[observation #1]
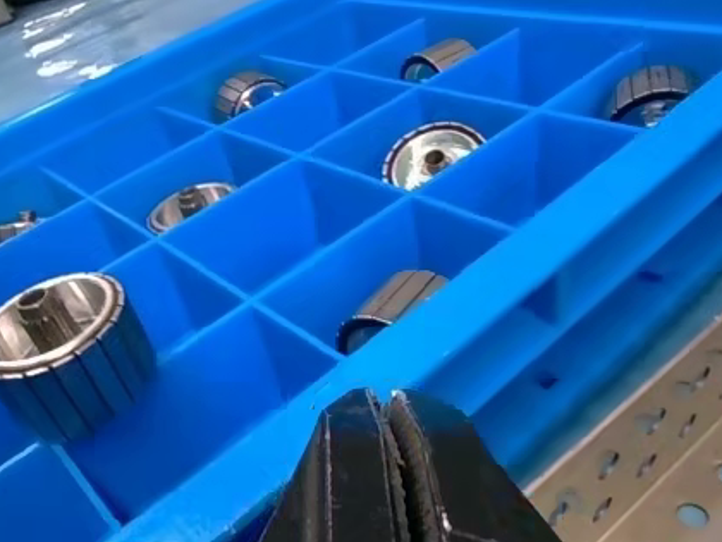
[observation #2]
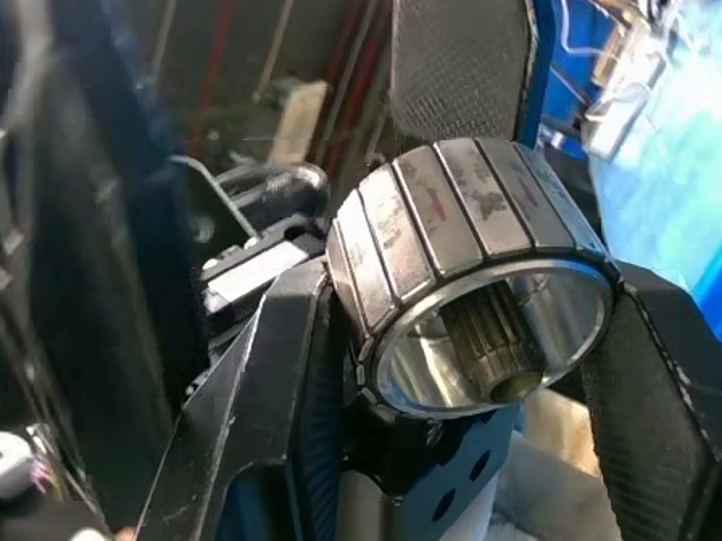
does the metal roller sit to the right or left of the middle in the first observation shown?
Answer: left
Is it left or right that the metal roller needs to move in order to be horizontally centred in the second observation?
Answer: left
